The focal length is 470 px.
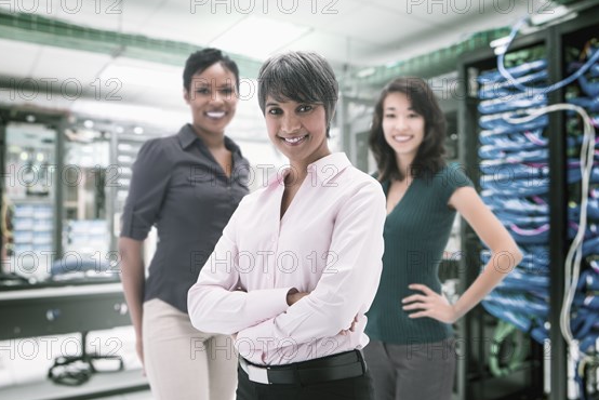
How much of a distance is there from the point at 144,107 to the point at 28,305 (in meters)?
3.38

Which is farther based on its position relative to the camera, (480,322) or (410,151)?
(480,322)

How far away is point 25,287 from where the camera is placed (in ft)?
10.9

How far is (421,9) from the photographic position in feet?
10.8

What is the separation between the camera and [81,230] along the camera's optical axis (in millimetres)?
6214

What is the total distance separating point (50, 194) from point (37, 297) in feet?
10.3

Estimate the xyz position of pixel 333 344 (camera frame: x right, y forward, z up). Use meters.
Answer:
(0.06, 0.78, -0.24)

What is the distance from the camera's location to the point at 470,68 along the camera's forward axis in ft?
8.69

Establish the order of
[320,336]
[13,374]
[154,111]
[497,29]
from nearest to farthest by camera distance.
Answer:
[320,336], [497,29], [13,374], [154,111]

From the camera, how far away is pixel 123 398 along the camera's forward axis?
3.50 m

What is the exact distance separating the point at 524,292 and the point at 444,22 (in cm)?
229

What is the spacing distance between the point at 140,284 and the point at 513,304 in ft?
6.79

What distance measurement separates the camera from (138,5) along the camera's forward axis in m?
3.39

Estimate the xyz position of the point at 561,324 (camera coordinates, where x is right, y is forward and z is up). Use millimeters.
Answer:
(1265, 2270, -603)

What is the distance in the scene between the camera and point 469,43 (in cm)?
302

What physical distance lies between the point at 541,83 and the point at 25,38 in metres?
2.89

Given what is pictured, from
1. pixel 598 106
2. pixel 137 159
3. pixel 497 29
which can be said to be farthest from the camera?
pixel 497 29

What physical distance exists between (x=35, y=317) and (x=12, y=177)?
10.3ft

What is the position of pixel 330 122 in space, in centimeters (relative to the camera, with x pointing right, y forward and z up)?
(5, 78, 13)

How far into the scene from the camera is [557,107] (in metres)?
2.21

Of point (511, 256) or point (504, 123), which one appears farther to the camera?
point (504, 123)

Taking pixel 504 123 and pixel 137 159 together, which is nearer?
pixel 137 159

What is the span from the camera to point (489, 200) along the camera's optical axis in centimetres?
240
